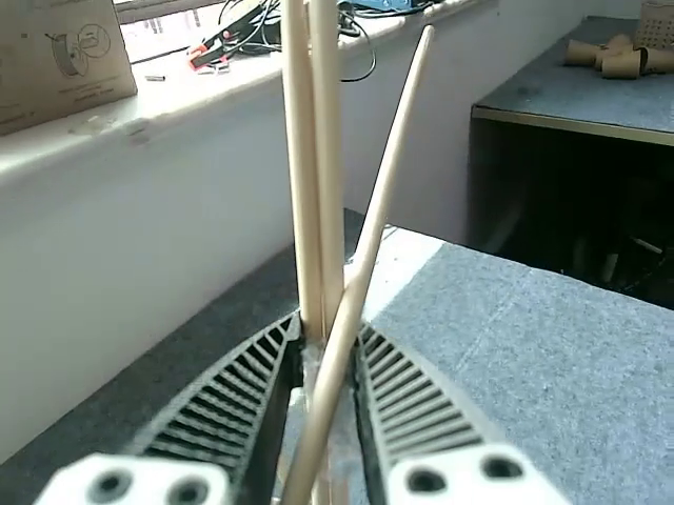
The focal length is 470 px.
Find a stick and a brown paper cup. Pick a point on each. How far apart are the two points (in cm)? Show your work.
Stick: at (342, 342), depth ≈ 11.8 cm
Brown paper cup: at (581, 53), depth ≈ 134.3 cm
Gap across the image ≈ 90.2 cm
Depth gap = 134.3 - 11.8 = 122.5 cm
Straight-line distance = √(gap across the image² + depth gap²) = √(90.2² + 122.5²) = 152.1 cm
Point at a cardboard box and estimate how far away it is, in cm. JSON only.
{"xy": [64, 60], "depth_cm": 42.7}
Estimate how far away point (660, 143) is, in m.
1.03
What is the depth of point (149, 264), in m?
0.51
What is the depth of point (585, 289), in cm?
55.9
